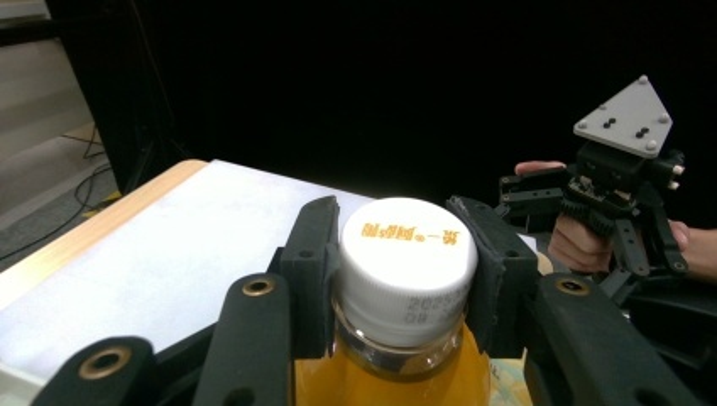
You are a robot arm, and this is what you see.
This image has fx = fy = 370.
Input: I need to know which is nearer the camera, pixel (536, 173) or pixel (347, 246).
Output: Pixel (347, 246)
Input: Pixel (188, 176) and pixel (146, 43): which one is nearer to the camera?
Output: Pixel (188, 176)
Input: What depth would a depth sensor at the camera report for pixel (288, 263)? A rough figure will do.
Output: Roughly 7 cm
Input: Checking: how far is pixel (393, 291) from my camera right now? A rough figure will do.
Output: Roughly 7 cm
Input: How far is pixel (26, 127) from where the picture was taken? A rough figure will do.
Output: Roughly 136 cm
